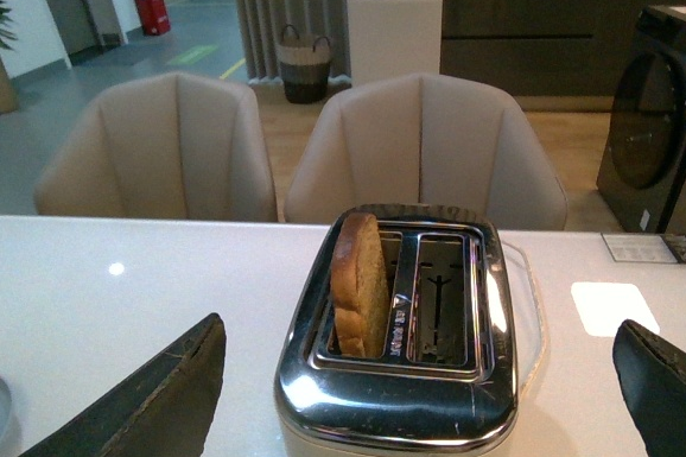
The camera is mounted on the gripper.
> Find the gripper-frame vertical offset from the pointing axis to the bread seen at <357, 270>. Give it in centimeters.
down by 12.2
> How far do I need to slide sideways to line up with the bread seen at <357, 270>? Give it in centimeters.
left by 2.4
